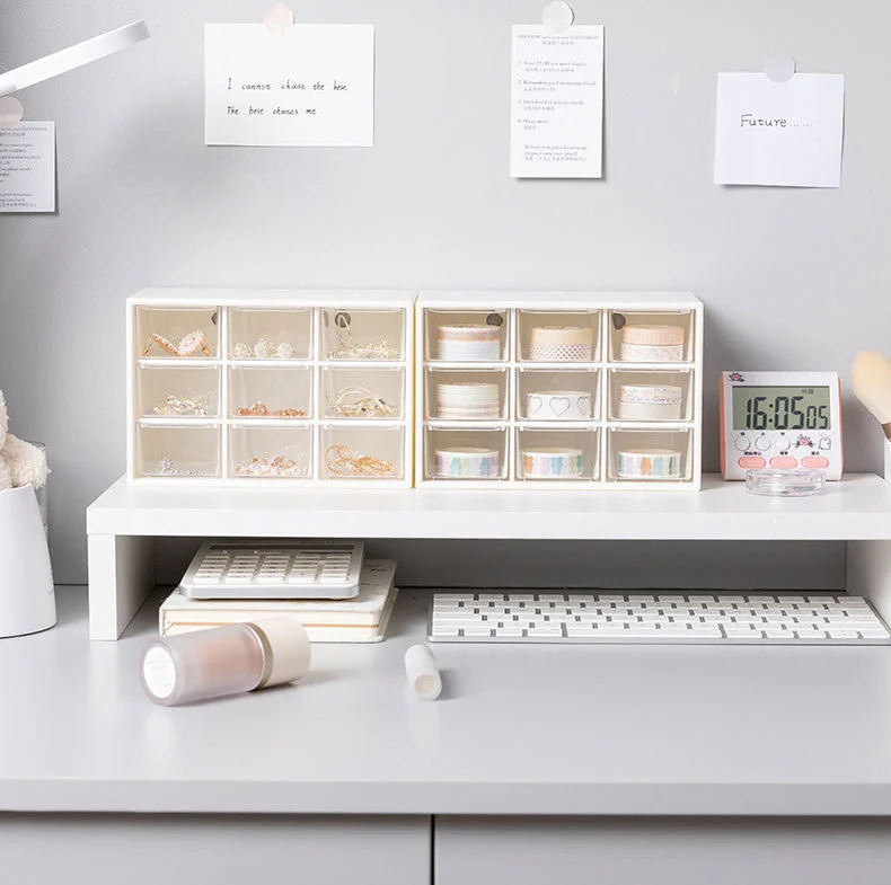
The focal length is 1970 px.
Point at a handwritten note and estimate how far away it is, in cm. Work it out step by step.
Location: (290, 86)
Edges: (204, 83), (373, 86)
Size in pixels = √((373 - 204)² + (86 - 83)²) = 169 px
Real size ≈ 11.1 cm
Depth = focal length · real size / size in pixels = 1970 · 11.1 / 169 = 129.4 cm
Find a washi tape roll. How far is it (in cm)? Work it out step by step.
Location: (558, 405)
Edges: (526, 405), (590, 405)
Size in pixels = 590 - 526 = 64 px
Real size ≈ 4.1 cm
Depth = focal length · real size / size in pixels = 1970 · 4.1 / 64 = 126.2 cm
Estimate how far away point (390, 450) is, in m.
1.276
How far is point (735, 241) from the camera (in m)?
1.300
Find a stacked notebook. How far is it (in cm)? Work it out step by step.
Location: (306, 611)
Edges: (159, 618), (394, 602)
Size in pixels = √((394 - 159)² + (618 - 602)²) = 236 px
Real size ≈ 14.4 cm
Depth = focal length · real size / size in pixels = 1970 · 14.4 / 236 = 120.2 cm
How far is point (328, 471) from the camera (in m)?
1.259
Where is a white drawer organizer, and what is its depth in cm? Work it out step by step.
Location: (270, 381)
Edges: (128, 386), (409, 390)
Size in pixels = √((409 - 128)² + (390 - 386)²) = 281 px
Real size ≈ 18.1 cm
Depth = focal length · real size / size in pixels = 1970 · 18.1 / 281 = 126.9 cm
